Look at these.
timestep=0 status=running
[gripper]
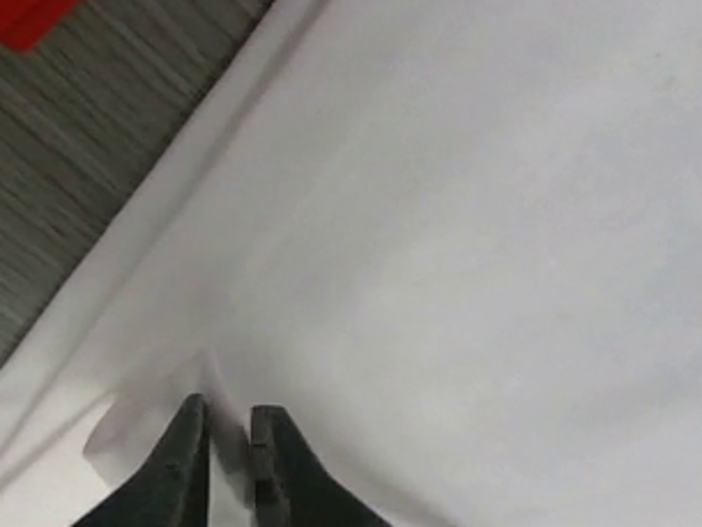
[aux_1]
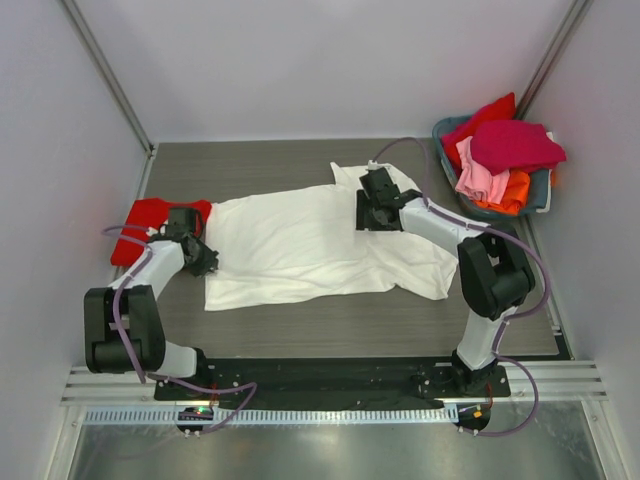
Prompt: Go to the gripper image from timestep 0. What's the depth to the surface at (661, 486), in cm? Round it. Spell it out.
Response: twenty-three centimetres

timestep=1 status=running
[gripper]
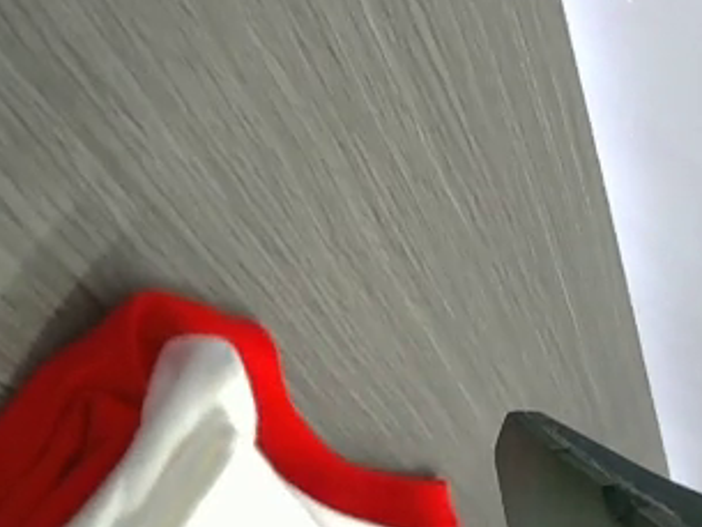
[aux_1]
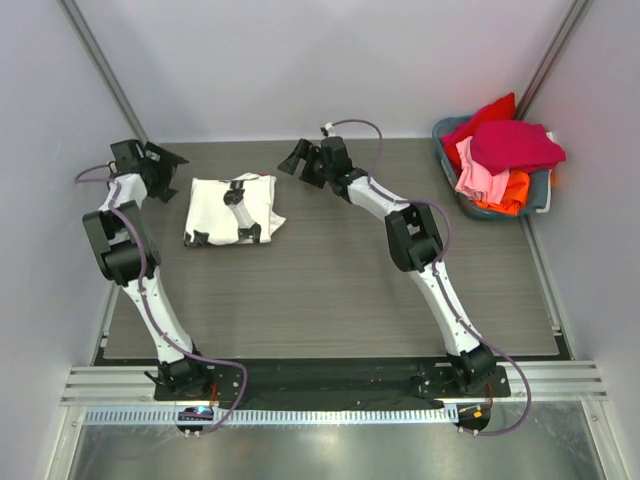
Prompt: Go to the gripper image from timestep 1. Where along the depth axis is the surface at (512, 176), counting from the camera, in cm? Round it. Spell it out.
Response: thirty-four centimetres

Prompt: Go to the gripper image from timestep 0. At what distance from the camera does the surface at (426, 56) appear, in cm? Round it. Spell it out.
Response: sixteen centimetres

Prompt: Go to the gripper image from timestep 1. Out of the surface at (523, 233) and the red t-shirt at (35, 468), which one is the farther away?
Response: the surface at (523, 233)

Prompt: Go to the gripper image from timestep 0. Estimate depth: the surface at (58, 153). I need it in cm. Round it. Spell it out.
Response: fourteen centimetres

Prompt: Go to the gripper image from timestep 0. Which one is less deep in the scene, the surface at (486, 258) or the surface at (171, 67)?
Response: the surface at (171, 67)

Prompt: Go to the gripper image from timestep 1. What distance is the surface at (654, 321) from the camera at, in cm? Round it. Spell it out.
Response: forty-eight centimetres

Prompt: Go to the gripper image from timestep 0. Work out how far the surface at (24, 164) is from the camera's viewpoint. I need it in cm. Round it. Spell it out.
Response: fourteen centimetres

